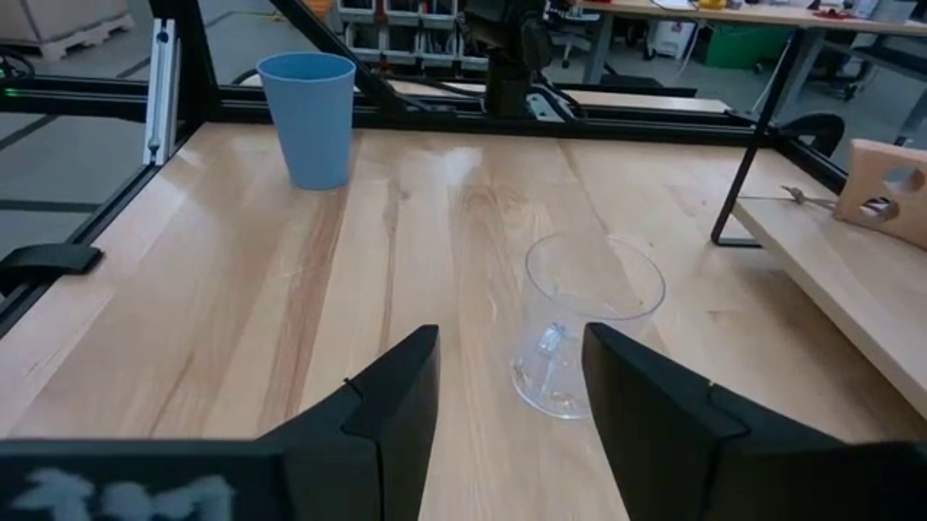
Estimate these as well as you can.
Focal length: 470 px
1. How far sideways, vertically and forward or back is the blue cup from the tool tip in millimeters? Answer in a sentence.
The TCP reaches the blue cup after a tool-frame translation of 137 millimetres to the left, 8 millimetres up and 326 millimetres forward.
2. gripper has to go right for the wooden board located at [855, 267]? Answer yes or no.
yes
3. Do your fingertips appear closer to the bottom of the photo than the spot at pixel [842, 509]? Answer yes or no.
No.
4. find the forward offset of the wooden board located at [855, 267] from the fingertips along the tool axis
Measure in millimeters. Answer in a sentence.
Counting only the direction the gripper points, the wooden board located at [855, 267] is ahead of the jaw tips by 215 millimetres.
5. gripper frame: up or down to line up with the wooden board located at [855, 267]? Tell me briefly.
The gripper should go down.
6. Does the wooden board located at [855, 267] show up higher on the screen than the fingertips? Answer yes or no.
Yes.
